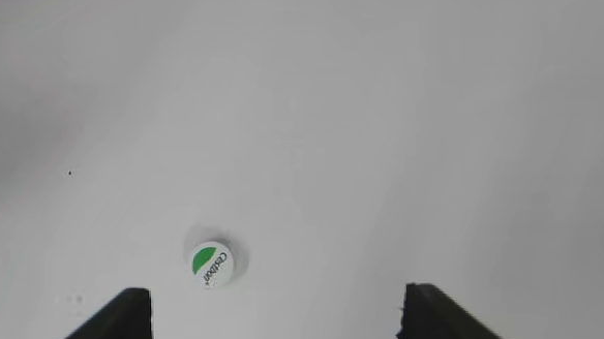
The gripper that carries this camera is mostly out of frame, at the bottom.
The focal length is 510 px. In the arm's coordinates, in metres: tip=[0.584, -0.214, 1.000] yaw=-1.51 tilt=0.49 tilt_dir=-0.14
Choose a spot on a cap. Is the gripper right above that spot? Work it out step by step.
Cap: pixel (212, 265)
Going straight down, the gripper lands at: (240, 274)
Offset right in the image: about -0.019 m
Offset up in the image: about 0.006 m
Image right, in the arm's axes = (cos(yaw), sin(yaw)) = (cos(-1.51), sin(-1.51)) = (0.061, -0.998)
Image up, in the arm's axes = (-sin(yaw), cos(yaw)) = (0.998, 0.061)
Move = offset right * image right + offset up * image up = -0.019 * (0.061, -0.998) + 0.006 * (0.998, 0.061) = (0.005, 0.019) m
Target = tip + move = (0.584, -0.214) + (0.005, 0.019) = (0.589, -0.195) m
Distance to move = sqrt(0.005^2 + 0.019^2) = 0.01965 m
Lined up (within 0.02 m)? 0.01965 < 0.02, so yes
